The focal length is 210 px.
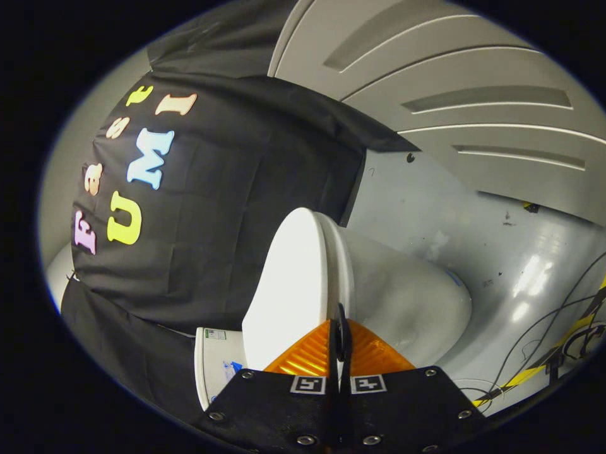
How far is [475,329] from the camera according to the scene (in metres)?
0.263

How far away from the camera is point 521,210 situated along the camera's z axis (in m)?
0.233

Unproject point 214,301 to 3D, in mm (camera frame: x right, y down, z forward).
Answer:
(-548, 490, 1082)

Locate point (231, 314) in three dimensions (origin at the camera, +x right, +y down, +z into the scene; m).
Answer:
(-0.463, 0.593, 1.113)

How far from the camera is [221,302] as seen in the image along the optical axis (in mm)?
1094

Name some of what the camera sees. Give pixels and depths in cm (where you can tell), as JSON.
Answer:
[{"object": "lid", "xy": [293, 284]}, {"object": "grey panelled door", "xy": [469, 94]}, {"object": "floor", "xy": [488, 233], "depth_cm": 30.9}, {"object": "bowl", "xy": [413, 302]}, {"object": "tank", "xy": [217, 366], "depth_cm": 34.9}, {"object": "black cloth wall", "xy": [236, 208], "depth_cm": 103.0}]

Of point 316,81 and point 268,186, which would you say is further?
point 268,186

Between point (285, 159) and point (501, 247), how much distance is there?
1.004 meters

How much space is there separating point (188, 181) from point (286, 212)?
0.571 m

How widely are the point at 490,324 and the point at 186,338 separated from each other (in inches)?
54.93

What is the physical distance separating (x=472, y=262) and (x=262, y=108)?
1161mm

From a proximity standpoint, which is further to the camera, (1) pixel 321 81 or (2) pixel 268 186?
(2) pixel 268 186

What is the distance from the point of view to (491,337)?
0.708 ft

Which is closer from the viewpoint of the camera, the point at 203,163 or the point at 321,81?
the point at 321,81

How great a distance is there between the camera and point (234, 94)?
84.0cm

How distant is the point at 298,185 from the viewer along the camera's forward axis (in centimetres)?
107.0

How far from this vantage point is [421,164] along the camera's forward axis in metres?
0.562

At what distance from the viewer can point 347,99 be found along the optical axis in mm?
241
